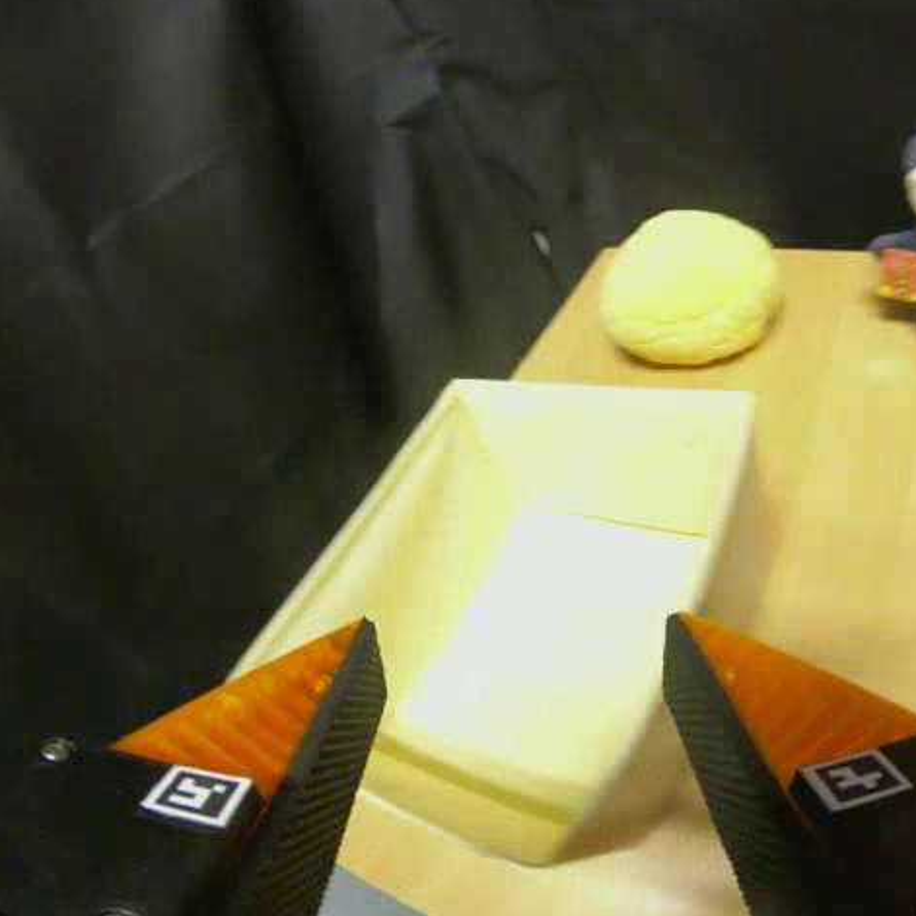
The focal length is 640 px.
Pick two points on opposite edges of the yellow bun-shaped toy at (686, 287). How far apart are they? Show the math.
Real span ≈ 15.6 cm
Endpoints: (603, 287), (778, 287)
Span in pixels = 778 − 603 = 175 px
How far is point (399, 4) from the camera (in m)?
0.78
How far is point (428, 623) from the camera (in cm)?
40.3
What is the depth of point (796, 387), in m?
0.51
